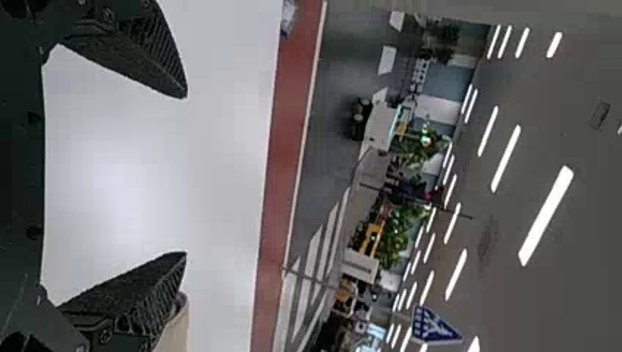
What depth would a depth sensor at the camera report for the spot at x=587, y=85?
Answer:
approximately 3.71 meters
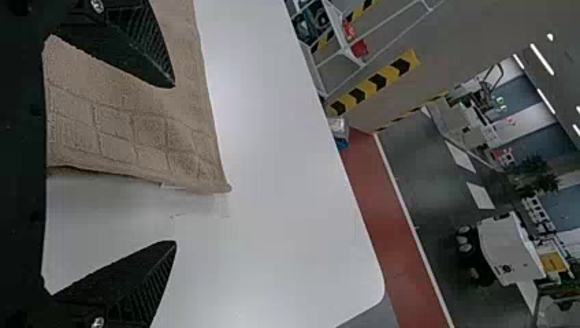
What depth would a depth sensor at the camera report for the spot at x=350, y=110?
Answer:
approximately 2.49 meters
